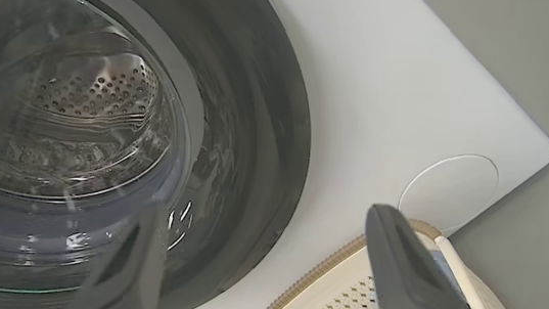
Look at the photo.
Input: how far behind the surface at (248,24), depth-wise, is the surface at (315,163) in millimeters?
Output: With the surface at (248,24) set to zero depth, the surface at (315,163) sits at 141 mm.
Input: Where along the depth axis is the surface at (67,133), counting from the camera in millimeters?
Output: From the viewpoint of this photo, the surface at (67,133) is 470 mm away.
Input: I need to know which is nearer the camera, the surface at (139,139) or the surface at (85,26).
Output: Of the two, the surface at (139,139) and the surface at (85,26), the one nearest the camera is the surface at (85,26).
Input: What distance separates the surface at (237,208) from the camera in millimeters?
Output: From the look of it, the surface at (237,208) is 445 mm from the camera.
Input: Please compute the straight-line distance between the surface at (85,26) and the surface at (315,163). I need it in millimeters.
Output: The distance of the surface at (85,26) from the surface at (315,163) is about 234 mm.
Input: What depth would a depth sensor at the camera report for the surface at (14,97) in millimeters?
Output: Seen from the camera, the surface at (14,97) lies at a depth of 435 mm.
